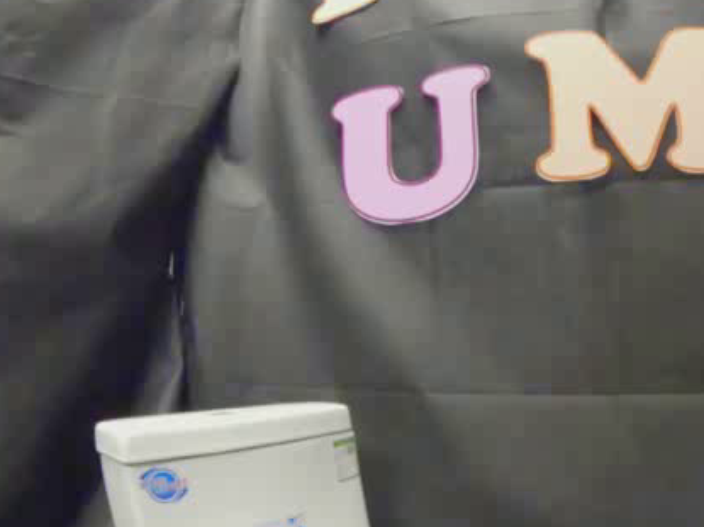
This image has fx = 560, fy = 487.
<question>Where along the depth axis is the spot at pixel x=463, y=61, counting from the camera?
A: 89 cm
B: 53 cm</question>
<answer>A</answer>
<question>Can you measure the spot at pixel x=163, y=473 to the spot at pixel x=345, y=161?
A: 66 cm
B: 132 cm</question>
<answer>A</answer>
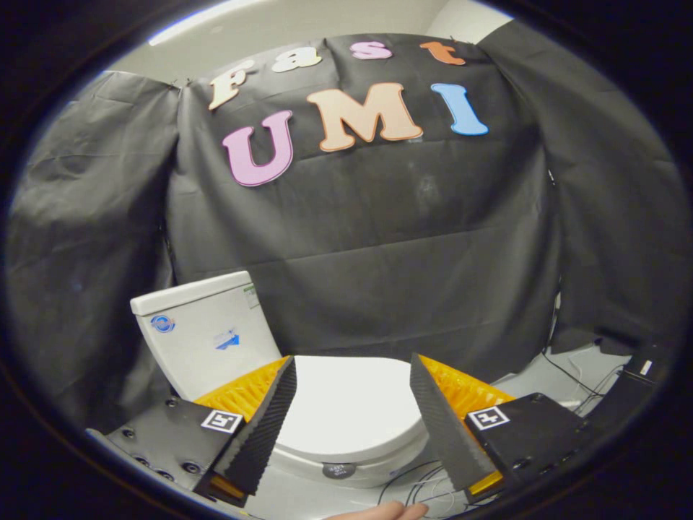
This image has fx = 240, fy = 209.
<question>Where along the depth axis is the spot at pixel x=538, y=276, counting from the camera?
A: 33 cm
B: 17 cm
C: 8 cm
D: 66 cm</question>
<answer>D</answer>
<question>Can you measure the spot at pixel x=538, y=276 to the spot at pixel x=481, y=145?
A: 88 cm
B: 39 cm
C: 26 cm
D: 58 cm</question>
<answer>D</answer>
